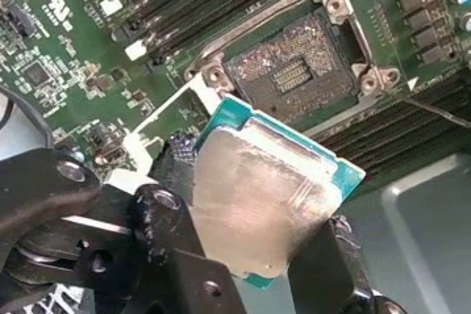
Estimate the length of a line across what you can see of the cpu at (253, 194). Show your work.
True span ≈ 3.9 cm
Edges: (195, 161), (312, 229)
Span in the image = sqrt((312 - 195)^2 + (229 - 161)^2) = 135 px
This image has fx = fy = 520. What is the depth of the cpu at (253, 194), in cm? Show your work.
Distance from the camera = focal length * true span / span in the image = 520 * 3.9 / 135 = 15.0 cm
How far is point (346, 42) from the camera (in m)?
0.27
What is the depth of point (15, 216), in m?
0.09
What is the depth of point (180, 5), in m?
0.26
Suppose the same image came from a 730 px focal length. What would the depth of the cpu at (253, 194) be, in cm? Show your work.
Distance from the camera = focal length * true span / span in the image = 730 * 3.9 / 135 = 21.1 cm
